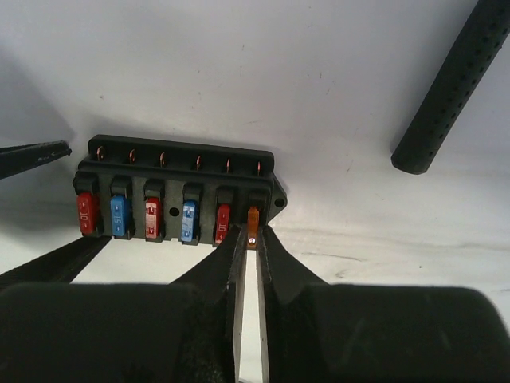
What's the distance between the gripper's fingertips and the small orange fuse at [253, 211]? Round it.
Distance from the claw tips to the small orange fuse at [253, 211] is estimated at 0.01 m.
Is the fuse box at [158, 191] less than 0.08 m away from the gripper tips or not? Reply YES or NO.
YES
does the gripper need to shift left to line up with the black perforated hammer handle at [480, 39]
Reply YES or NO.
NO
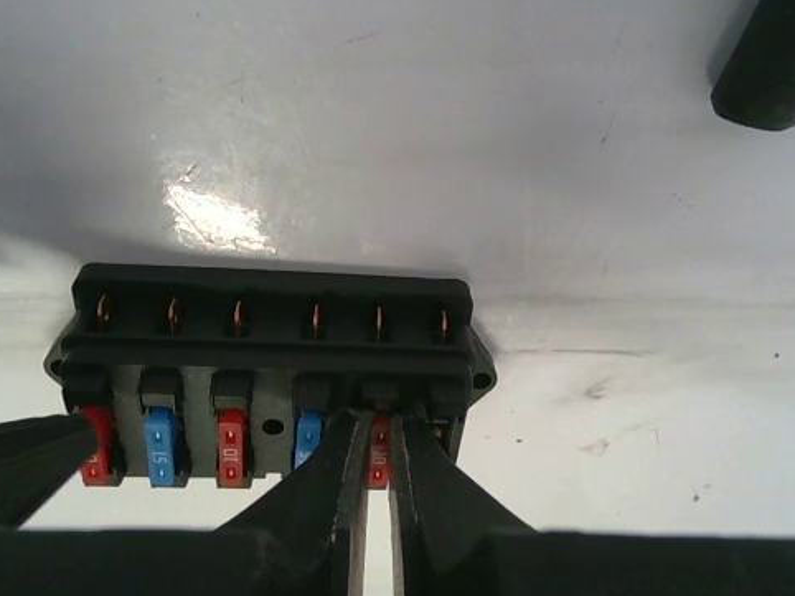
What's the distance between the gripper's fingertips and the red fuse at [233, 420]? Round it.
Distance from the claw tips to the red fuse at [233, 420] is estimated at 0.03 m.
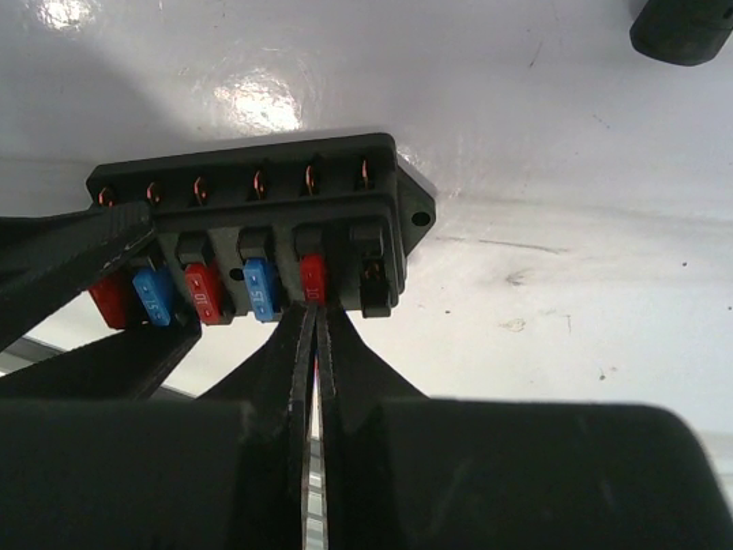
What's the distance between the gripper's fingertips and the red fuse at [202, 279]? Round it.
Distance from the claw tips to the red fuse at [202, 279] is estimated at 0.03 m.
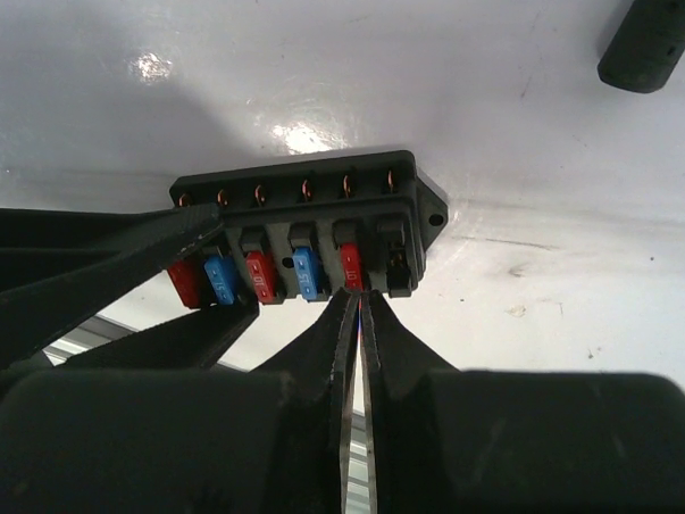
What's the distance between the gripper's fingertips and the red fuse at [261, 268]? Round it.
Distance from the claw tips to the red fuse at [261, 268] is estimated at 0.03 m.
